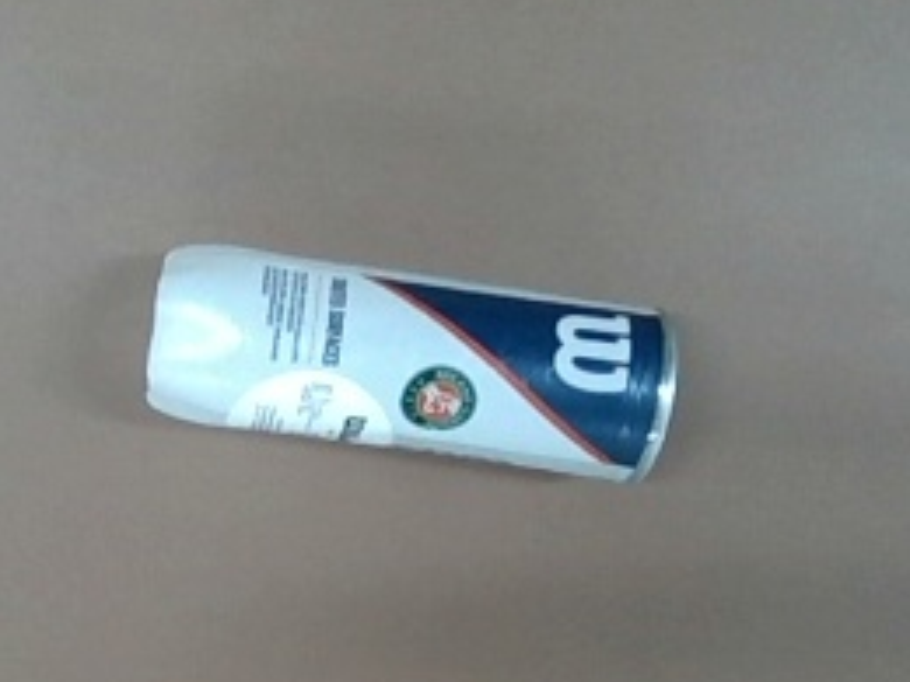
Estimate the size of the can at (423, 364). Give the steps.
True span: about 21.0 cm
Endpoints: (155, 326), (675, 400)
Span in the image = sqrt((675 - 155)^2 + (400 - 326)^2) = 525 px
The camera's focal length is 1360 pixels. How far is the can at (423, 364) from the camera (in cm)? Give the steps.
Distance from the camera = focal length * true span / span in the image = 1360 * 21.0 / 525 = 54.4 cm
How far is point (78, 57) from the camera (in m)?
0.59
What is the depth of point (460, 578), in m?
0.63
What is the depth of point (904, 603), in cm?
64.3
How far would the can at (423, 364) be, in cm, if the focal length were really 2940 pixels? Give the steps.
Distance from the camera = focal length * true span / span in the image = 2940 * 21.0 / 525 = 117.6 cm
